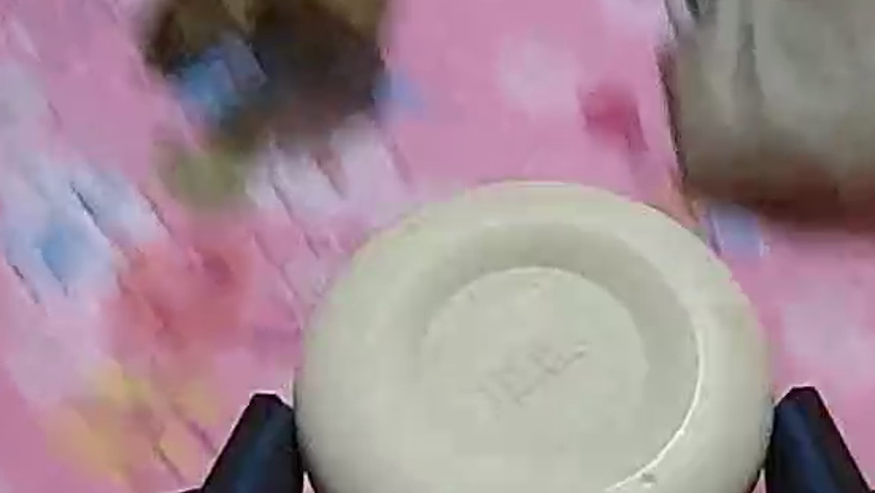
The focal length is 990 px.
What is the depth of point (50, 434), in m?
0.163
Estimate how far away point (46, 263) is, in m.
0.190
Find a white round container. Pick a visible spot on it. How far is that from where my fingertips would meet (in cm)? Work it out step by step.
Where the fingertips would meet: at (526, 429), depth ≈ 13.1 cm
White round container: at (531, 377), depth ≈ 11.2 cm
Ahead = object depth − fingertip depth = 11.2 − 13.1 = -1.9 cm
Right of the fingertips ≈ 0.1 cm
Down from the fingertips ≈ -1.1 cm
Distance = √(ahead² + right² + down²) = √((-1.9)² + 0.1² + (-1.1)²) = 2.2 cm
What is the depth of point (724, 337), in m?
0.114
